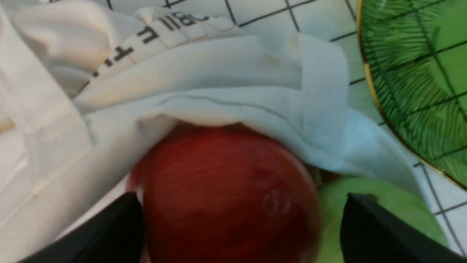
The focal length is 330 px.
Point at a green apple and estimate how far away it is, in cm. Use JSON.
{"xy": [401, 203], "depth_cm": 15.3}
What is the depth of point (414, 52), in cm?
27.1
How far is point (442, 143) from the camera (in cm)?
25.9
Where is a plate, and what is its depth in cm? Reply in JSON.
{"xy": [412, 30], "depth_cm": 27.3}
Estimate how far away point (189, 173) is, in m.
0.116
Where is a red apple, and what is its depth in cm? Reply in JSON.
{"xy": [231, 202], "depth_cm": 11.1}
